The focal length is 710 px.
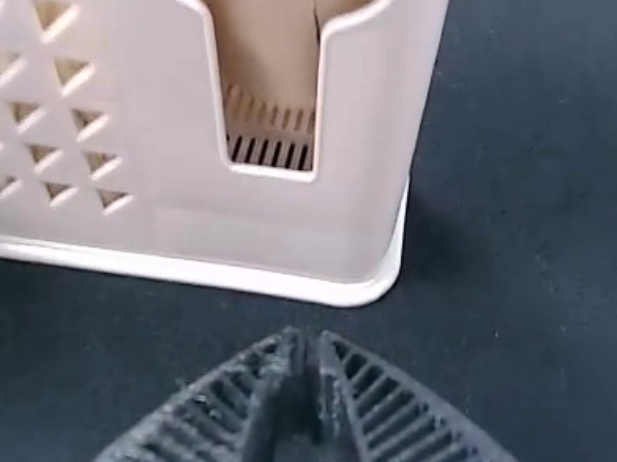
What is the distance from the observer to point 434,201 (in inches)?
9.33

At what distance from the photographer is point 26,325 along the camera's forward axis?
0.209m

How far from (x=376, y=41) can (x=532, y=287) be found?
4.39 inches

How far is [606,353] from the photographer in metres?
0.206

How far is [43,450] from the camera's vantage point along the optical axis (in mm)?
189

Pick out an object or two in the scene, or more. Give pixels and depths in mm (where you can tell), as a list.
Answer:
- cup (270, 8)
- basket (174, 57): 149 mm

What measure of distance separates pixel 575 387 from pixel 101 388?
131mm

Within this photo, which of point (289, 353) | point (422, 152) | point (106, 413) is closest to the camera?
point (289, 353)

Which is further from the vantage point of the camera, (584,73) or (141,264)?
(584,73)

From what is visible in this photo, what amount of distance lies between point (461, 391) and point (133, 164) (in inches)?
4.22

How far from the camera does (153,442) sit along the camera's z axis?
3.89 inches

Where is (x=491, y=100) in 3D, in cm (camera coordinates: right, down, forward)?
(6.9, -4.9, 26.5)

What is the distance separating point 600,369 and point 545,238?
46 mm

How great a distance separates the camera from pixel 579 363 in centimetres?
20.4

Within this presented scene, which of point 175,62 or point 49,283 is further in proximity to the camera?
point 49,283

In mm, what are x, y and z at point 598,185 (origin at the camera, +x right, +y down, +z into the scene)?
(100, -16, 242)

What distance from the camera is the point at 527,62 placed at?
0.277 meters

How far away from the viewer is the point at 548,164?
24.7cm
